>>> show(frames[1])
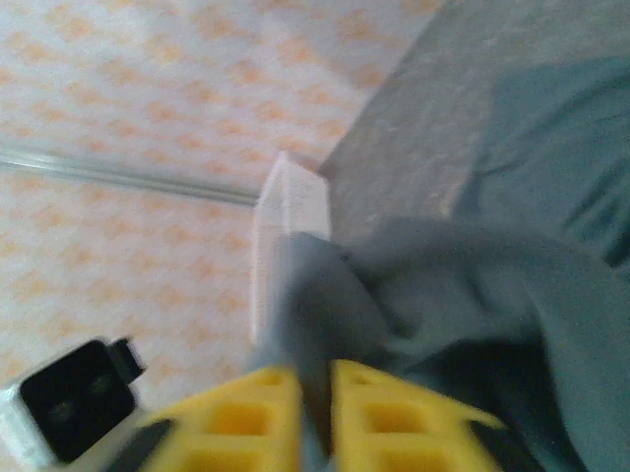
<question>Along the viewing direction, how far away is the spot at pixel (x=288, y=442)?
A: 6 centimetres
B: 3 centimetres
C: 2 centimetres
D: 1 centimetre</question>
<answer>A</answer>
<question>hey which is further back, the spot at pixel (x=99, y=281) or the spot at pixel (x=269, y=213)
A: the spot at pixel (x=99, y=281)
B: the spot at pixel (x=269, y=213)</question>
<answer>B</answer>
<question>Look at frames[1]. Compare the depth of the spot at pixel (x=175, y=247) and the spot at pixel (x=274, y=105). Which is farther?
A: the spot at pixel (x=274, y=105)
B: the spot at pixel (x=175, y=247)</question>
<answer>B</answer>
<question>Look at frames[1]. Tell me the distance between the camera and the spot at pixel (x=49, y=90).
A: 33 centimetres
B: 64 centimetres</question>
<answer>B</answer>
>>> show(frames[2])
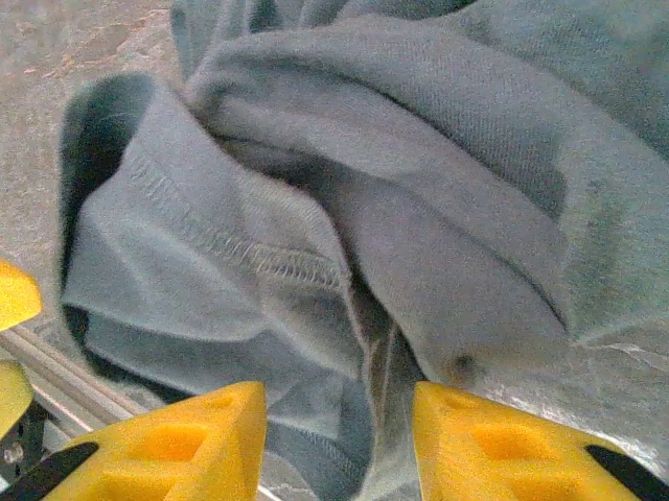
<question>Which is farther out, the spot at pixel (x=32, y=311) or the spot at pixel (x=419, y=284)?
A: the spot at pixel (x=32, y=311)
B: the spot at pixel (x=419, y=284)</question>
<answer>A</answer>
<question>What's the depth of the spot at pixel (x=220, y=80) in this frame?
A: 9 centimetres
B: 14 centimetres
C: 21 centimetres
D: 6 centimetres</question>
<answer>A</answer>
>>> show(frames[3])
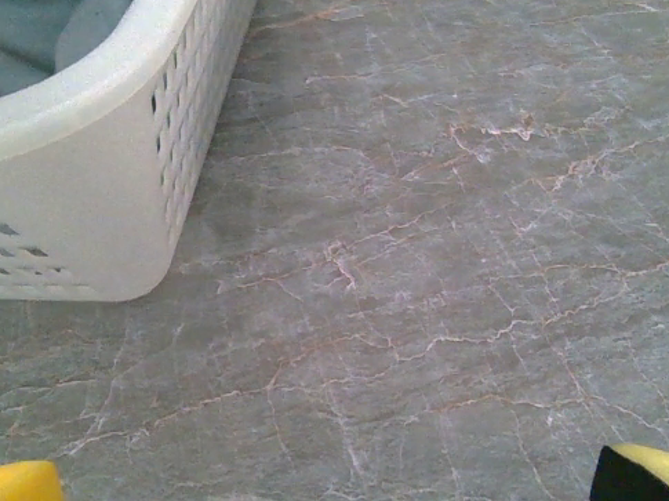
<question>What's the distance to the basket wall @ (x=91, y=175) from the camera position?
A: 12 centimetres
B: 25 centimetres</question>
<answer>A</answer>
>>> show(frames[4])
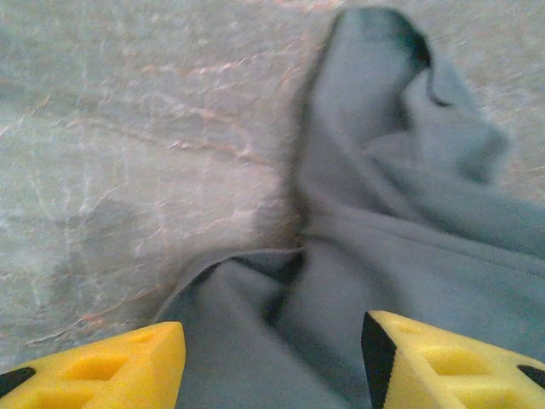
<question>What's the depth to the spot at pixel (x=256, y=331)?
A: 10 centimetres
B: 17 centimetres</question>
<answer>B</answer>
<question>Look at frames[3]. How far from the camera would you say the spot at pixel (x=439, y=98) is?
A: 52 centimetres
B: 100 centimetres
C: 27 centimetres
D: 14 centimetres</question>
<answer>C</answer>
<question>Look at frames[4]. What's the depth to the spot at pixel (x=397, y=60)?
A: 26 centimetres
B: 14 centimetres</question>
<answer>A</answer>
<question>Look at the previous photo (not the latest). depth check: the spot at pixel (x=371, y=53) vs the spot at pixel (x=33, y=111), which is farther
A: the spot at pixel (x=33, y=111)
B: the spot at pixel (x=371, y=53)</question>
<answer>B</answer>
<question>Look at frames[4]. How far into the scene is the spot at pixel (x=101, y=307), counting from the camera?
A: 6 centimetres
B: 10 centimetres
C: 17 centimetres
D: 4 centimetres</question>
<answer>C</answer>
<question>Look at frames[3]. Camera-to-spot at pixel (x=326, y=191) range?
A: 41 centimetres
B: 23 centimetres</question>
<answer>B</answer>
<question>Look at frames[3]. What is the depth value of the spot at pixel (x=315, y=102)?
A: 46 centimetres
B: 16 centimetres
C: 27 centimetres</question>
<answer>C</answer>
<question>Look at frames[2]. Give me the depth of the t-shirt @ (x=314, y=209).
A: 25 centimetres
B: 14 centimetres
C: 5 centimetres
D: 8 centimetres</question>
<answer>D</answer>
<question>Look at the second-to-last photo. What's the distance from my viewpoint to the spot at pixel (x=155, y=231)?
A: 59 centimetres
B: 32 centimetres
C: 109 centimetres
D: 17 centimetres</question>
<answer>D</answer>
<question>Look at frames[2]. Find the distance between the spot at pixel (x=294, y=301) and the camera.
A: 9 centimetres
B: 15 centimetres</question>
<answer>A</answer>
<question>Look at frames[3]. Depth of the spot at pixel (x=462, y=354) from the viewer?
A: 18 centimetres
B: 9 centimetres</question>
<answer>A</answer>
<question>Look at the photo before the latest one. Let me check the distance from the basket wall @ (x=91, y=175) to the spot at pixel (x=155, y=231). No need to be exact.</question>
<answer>5 centimetres</answer>
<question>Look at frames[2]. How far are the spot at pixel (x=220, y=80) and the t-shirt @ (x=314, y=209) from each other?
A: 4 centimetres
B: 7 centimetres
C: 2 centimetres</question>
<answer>A</answer>
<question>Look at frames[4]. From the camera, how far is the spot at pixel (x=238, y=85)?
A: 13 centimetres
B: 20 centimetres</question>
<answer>B</answer>
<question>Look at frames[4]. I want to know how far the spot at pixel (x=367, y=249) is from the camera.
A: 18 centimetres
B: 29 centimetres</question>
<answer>A</answer>
